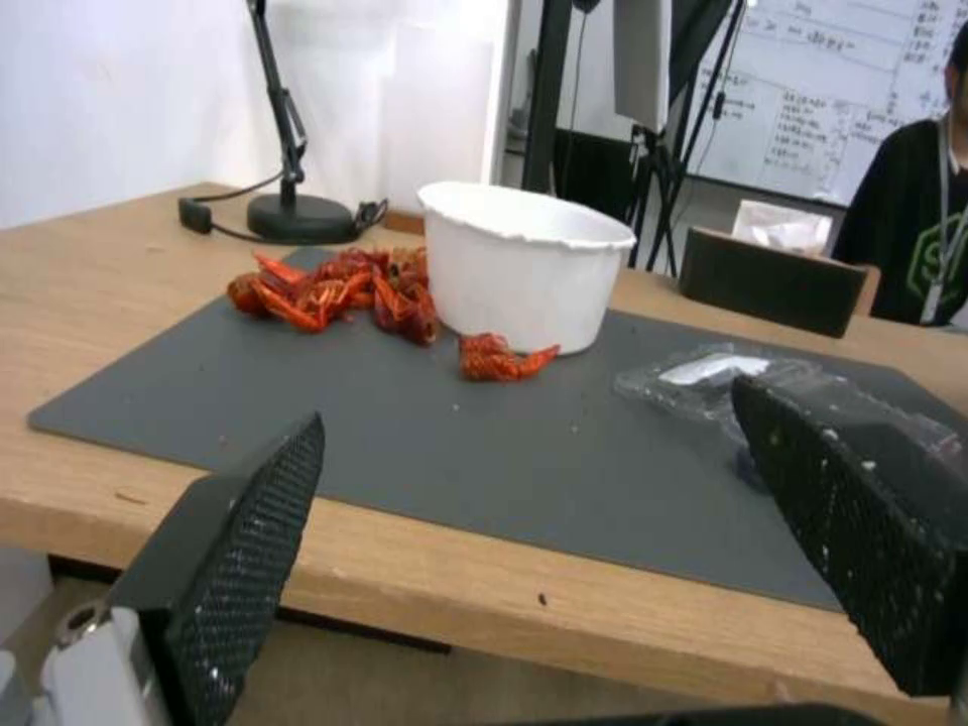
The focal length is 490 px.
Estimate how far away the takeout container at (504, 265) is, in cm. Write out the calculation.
True size ~ 18.0 cm
Edges: (426, 243), (609, 295)
Size in the image = sqrt((609 - 426)**2 + (295 - 243)**2) = 190 px
Depth = focal length * true size / size in the image = 490 * 18.0 / 190 = 46.4 cm
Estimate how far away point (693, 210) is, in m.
2.60
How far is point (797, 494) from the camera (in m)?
0.10
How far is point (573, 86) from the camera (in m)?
2.50
